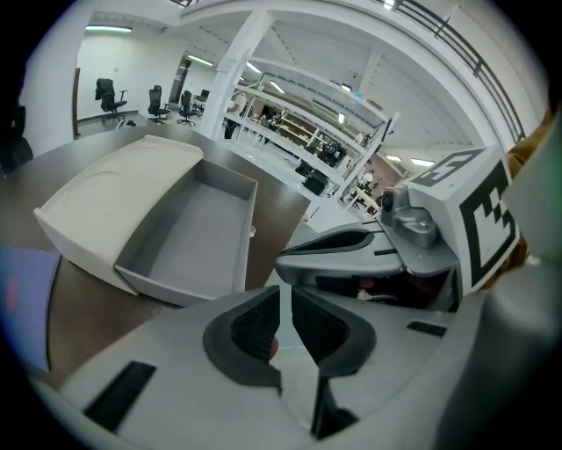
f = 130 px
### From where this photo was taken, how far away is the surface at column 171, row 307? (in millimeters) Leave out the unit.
109

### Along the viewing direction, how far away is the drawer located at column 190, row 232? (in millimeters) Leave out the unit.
178

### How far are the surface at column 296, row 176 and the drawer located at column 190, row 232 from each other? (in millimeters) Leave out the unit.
2039

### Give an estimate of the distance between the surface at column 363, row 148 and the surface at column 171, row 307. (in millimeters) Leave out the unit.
1895

